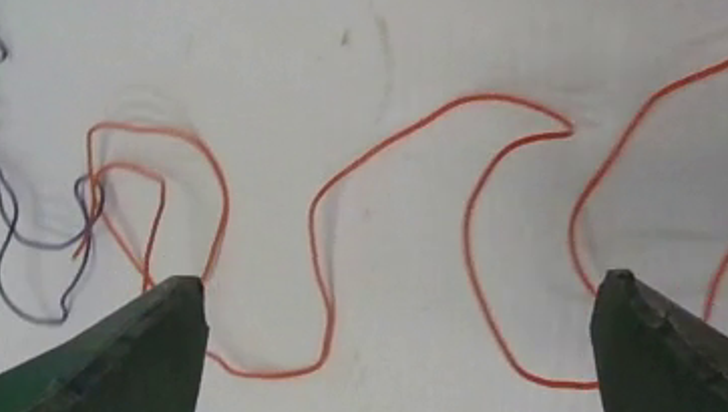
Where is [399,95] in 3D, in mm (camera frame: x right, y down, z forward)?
(12, -37, 290)

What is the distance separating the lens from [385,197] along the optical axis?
0.986ft

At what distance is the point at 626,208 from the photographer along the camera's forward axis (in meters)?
0.25

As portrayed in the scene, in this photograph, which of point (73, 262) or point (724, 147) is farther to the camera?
point (73, 262)

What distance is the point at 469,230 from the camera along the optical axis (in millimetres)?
282

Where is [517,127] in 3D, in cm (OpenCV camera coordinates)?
(4.8, -2.4, 26.7)

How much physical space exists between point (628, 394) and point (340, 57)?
7.86 inches

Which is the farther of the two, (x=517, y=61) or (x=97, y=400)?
(x=517, y=61)

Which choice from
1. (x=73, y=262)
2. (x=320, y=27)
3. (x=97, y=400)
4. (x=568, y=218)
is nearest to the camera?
(x=97, y=400)

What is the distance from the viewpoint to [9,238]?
0.44 m

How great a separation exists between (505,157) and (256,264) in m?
0.12

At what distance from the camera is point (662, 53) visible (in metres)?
0.24

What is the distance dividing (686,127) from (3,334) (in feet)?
1.19

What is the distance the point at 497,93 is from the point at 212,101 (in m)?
0.12

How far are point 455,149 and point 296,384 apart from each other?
0.388 feet

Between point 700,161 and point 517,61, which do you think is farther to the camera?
point 517,61

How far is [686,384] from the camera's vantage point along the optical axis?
9.8cm

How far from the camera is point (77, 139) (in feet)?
1.30

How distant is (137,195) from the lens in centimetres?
37.7

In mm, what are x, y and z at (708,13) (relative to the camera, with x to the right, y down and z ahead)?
(93, -52, 227)

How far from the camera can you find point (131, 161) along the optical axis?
1.234 feet

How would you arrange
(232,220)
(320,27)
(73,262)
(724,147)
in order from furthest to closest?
(73,262) > (232,220) > (320,27) > (724,147)

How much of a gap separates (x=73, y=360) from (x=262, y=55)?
9.18 inches
